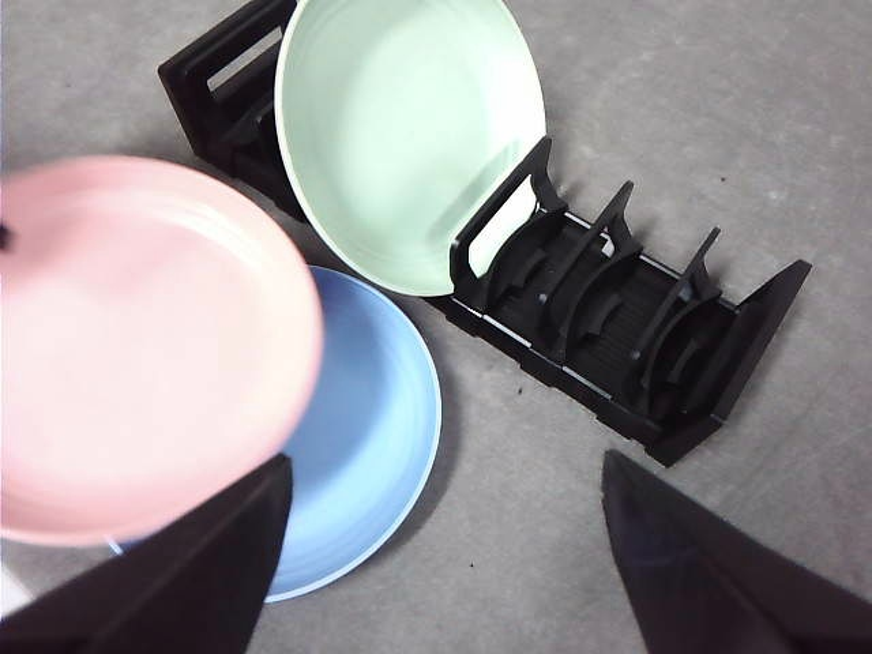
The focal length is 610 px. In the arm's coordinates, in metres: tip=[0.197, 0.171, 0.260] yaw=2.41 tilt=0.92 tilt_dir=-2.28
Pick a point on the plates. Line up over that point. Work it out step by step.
Plates: pixel (138, 342)
Spot straight below the gripper: (457, 616)
Error right in the picture ~ -0.167 m
Error up in the picture ~ 0.122 m
Picture right, in the arm's axes = (cos(yaw), sin(yaw)) = (cos(2.41), sin(2.41)) = (-0.744, 0.668)
Picture up, in the arm's axes = (-sin(yaw), cos(yaw)) = (-0.668, -0.744)
Move = error right * picture right + error up * picture up = -0.167 * (-0.744, 0.668) + 0.122 * (-0.668, -0.744) = (0.043, -0.202) m
New position = tip + move = (0.197, 0.171) + (0.043, -0.202) = (0.240, -0.031) m
Distance to move = sqrt(0.043**2 + (-0.202)**2) = 0.207 m
Lined up before the move (within 0.02 m)? 0.207 >= 0.02, so no
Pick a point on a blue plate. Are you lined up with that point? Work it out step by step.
Blue plate: pixel (369, 436)
Spot straight below the gripper: (457, 616)
Error right in the picture ~ -0.052 m
Error up in the picture ~ 0.095 m
Picture right, in the arm's axes = (cos(yaw), sin(yaw)) = (cos(2.41), sin(2.41)) = (-0.744, 0.668)
Picture up, in the arm's axes = (-sin(yaw), cos(yaw)) = (-0.668, -0.744)
Move = error right * picture right + error up * picture up = -0.052 * (-0.744, 0.668) + 0.095 * (-0.668, -0.744) = (-0.025, -0.105) m
New position = tip + move = (0.197, 0.171) + (-0.025, -0.105) = (0.172, 0.066) m
Distance to move = sqrt((-0.025)**2 + (-0.105)**2) = 0.108 m
Lined up (within 0.02 m)? 0.108 >= 0.02, so no
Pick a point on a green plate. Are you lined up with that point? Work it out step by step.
Green plate: pixel (410, 130)
Spot straight below the gripper: (457, 616)
Error right in the picture ~ -0.027 m
Error up in the picture ~ 0.266 m
Picture right, in the arm's axes = (cos(yaw), sin(yaw)) = (cos(2.41), sin(2.41)) = (-0.744, 0.668)
Picture up, in the arm's axes = (-sin(yaw), cos(yaw)) = (-0.668, -0.744)
Move = error right * picture right + error up * picture up = -0.027 * (-0.744, 0.668) + 0.266 * (-0.668, -0.744) = (-0.158, -0.216) m
New position = tip + move = (0.197, 0.171) + (-0.158, -0.216) = (0.039, -0.045) m
Distance to move = sqrt((-0.158)**2 + (-0.216)**2) = 0.268 m
Lined up (within 0.02 m)? 0.268 >= 0.02, so no
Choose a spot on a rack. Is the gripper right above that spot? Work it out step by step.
Rack: pixel (613, 329)
Spot straight below the gripper: (457, 616)
Error right in the picture ~ 0.103 m
Error up in the picture ~ 0.169 m
Picture right, in the arm's axes = (cos(yaw), sin(yaw)) = (cos(2.41), sin(2.41)) = (-0.744, 0.668)
Picture up, in the arm's axes = (-sin(yaw), cos(yaw)) = (-0.668, -0.744)
Move = error right * picture right + error up * picture up = 0.103 * (-0.744, 0.668) + 0.169 * (-0.668, -0.744) = (-0.190, -0.057) m
New position = tip + move = (0.197, 0.171) + (-0.190, -0.057) = (0.007, 0.114) m
Distance to move = sqrt((-0.190)**2 + (-0.057)**2) = 0.198 m
Lined up (within 0.02 m)? 0.198 >= 0.02, so no
